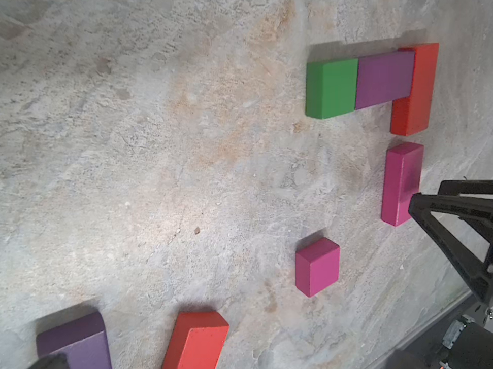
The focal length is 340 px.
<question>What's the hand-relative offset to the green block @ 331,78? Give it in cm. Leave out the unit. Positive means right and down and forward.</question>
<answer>(5.9, -4.6, 13.6)</answer>
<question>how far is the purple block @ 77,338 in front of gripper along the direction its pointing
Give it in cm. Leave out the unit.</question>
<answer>4.6</answer>
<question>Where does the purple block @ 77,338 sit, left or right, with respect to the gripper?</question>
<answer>left</answer>
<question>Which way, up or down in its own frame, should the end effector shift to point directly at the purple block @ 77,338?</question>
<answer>down</answer>
